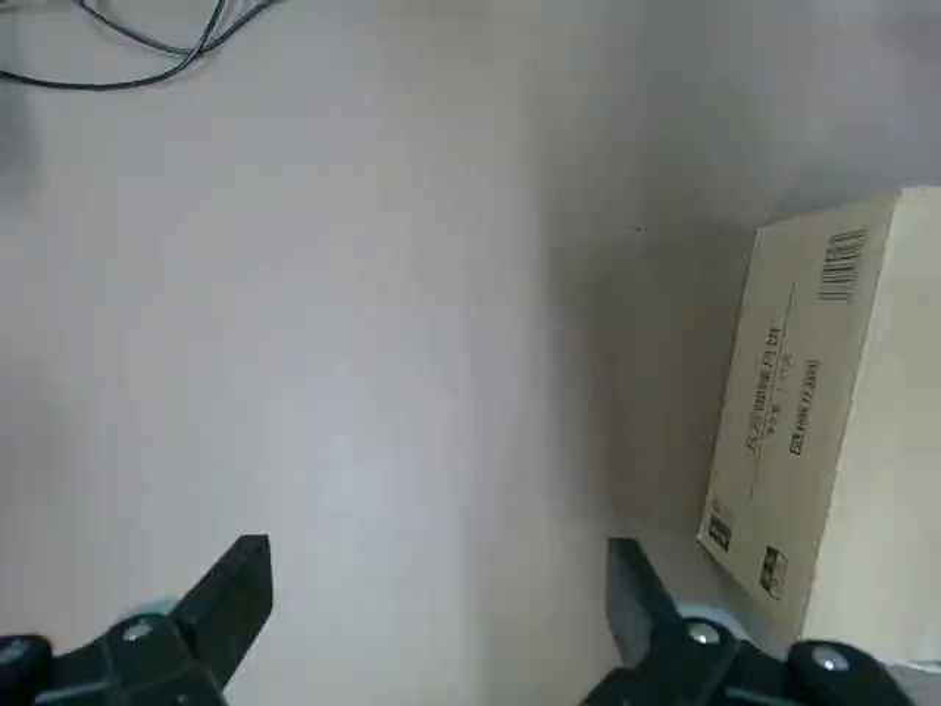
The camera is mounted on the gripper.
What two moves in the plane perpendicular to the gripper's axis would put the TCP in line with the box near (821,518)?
It's 10.2in right and 3.8in down in the gripper's frame.
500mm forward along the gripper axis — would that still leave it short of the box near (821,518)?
no
